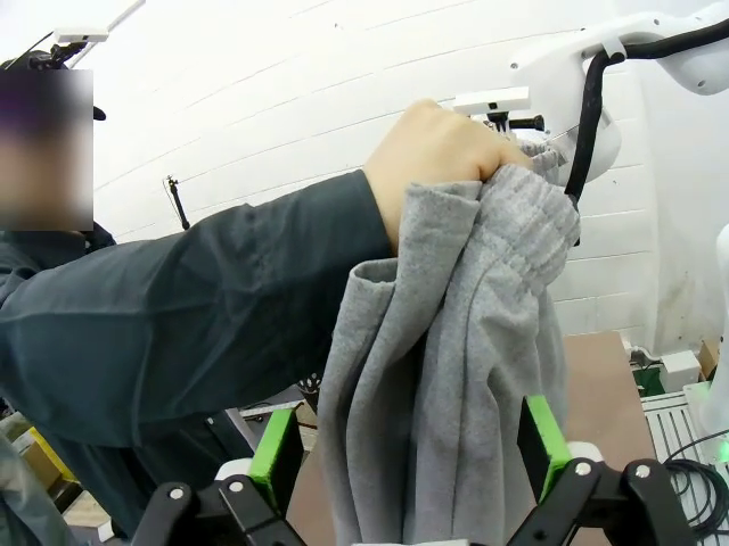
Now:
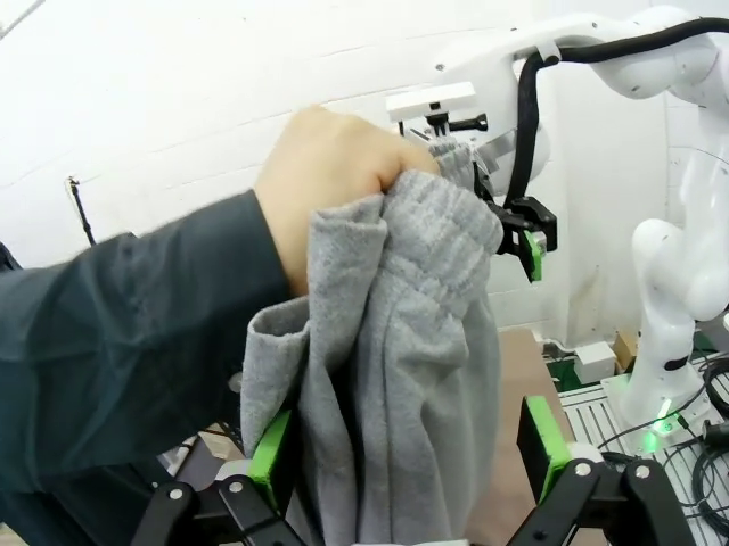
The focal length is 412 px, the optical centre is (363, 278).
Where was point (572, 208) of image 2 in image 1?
[661, 213]
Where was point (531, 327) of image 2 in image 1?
[620, 332]
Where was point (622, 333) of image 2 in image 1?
[707, 342]
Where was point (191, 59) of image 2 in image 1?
[284, 64]
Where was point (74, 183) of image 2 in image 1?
[173, 182]
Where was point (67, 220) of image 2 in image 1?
[165, 217]
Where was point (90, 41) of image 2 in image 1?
[181, 47]
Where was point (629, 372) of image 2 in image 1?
[710, 379]
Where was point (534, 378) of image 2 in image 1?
[618, 379]
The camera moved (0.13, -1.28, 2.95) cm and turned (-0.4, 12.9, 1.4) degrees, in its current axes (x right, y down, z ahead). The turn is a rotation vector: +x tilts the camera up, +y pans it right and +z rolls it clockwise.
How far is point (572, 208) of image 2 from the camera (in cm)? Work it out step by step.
In image 1: (661, 213)
Lens distortion: too large to triangulate
Estimated depth ~ 157.7 cm
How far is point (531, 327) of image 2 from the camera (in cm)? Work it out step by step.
In image 1: (620, 332)
Lens distortion: too large to triangulate
Estimated depth ~ 183.0 cm
